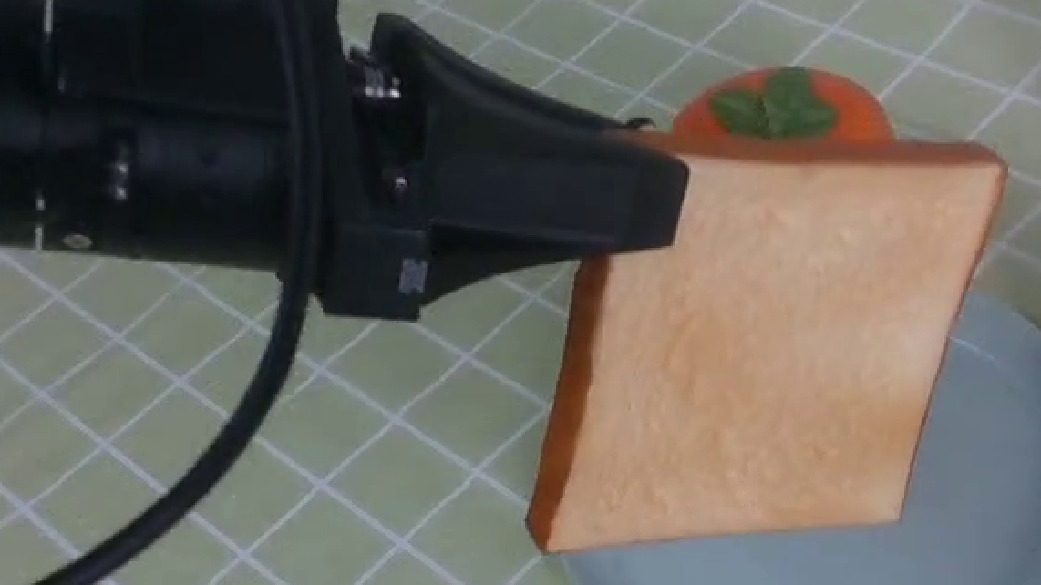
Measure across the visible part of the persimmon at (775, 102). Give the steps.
Physical span ≈ 7.2 cm
Endpoints: (692, 101), (882, 105)
Span in the image = sqrt((882 - 692)^2 + (105 - 101)^2) = 190 px
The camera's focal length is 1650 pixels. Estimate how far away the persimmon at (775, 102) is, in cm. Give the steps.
Distance from the camera = focal length * physical span / span in the image = 1650 * 7.2 / 190 = 62.5 cm
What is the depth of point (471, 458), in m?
0.63
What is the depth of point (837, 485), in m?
0.46
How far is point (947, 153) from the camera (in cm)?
43.0
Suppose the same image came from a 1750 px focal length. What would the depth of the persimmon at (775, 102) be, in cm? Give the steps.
Distance from the camera = focal length * physical span / span in the image = 1750 * 7.2 / 190 = 66.3 cm
